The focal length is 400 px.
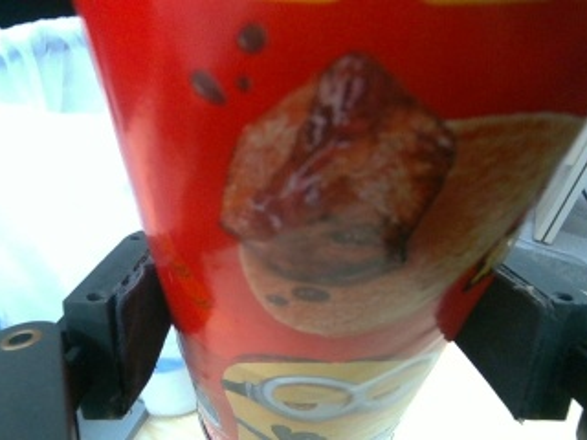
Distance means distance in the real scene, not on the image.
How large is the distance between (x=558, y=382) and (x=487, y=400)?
0.308 metres

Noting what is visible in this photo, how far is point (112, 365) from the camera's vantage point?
67mm

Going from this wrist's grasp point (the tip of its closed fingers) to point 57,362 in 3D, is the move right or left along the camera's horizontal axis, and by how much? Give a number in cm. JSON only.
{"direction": "left", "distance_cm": 3.5}

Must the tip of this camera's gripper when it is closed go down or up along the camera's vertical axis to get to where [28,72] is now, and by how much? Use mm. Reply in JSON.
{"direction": "up", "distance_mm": 108}

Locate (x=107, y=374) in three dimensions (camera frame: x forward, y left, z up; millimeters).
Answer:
(67, 32, -27)

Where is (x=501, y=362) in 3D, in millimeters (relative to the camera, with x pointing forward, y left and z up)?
(78, -39, -27)

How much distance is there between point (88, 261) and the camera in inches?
7.71

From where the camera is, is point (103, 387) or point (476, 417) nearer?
point (103, 387)

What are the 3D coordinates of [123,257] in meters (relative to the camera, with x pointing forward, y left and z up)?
(0.078, 0.034, -0.008)

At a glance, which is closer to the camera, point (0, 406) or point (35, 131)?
point (0, 406)

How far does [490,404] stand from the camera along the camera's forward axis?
0.330 metres

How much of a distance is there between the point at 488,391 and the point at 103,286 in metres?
0.358

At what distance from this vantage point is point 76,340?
0.211 feet

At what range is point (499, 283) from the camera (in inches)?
3.01

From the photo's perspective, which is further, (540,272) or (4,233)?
(4,233)

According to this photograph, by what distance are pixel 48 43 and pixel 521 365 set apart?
328mm

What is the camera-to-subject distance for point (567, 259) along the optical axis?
1.580m

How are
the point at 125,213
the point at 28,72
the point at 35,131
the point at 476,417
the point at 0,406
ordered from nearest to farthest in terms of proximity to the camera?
the point at 0,406, the point at 35,131, the point at 125,213, the point at 28,72, the point at 476,417

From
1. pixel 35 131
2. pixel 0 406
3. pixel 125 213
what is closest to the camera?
pixel 0 406

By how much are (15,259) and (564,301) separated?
23.4 cm

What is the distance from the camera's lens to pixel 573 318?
67mm

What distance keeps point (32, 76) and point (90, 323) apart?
0.907 feet

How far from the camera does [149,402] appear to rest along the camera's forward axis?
285mm

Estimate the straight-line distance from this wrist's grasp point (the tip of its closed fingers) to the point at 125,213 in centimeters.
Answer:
10.3

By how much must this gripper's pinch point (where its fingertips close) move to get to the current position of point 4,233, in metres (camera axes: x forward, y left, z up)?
(0.079, 0.148, -0.001)

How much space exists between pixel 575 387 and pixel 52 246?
8.26 inches

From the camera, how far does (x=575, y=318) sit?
67 millimetres
